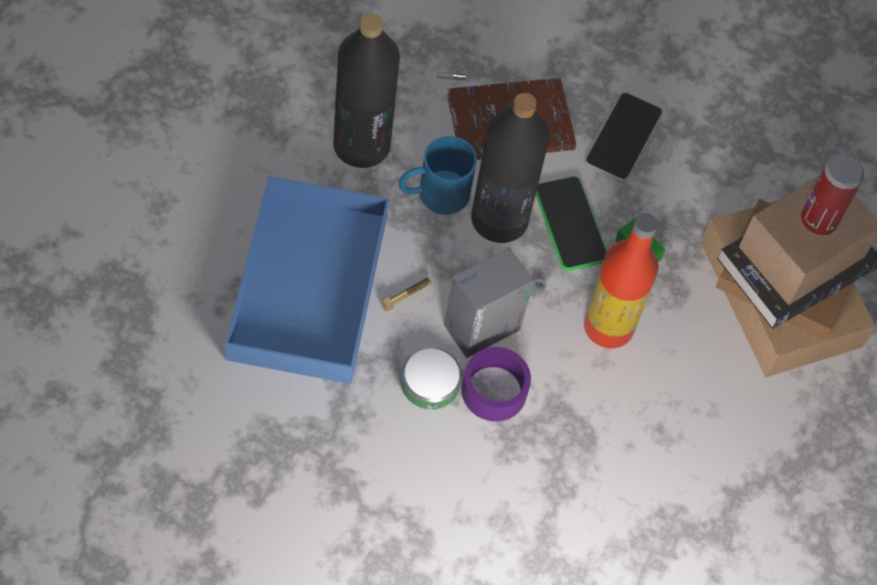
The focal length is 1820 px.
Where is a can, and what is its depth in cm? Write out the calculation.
Position in the image: (832, 195)
Endpoints: (815, 186), (849, 203)
Size in the image = √((849 - 815)² + (203 - 186)²) = 38 px
True size ≈ 5.1 cm
Distance = focal length · true size / size in the image = 1820 · 5.1 / 38 = 244.3 cm
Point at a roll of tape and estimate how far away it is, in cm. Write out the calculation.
Position in the image: (501, 362)
Endpoints: (485, 419), (506, 348)
Size in the image = √((506 - 485)² + (419 - 348)²) = 74 px
True size ≈ 10.5 cm
Distance = focal length · true size / size in the image = 1820 · 10.5 / 74 = 258.2 cm
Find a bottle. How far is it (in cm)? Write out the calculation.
Position in the image: (365, 94)
Endpoints: (336, 88), (396, 93)
Size in the image = √((396 - 336)² + (93 - 88)²) = 60 px
True size ≈ 8.6 cm
Distance = focal length · true size / size in the image = 1820 · 8.6 / 60 = 260.9 cm
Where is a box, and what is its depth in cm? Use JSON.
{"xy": [488, 302], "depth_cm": 250.4}
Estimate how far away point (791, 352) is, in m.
2.60
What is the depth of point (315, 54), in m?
2.86
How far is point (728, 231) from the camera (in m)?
2.68
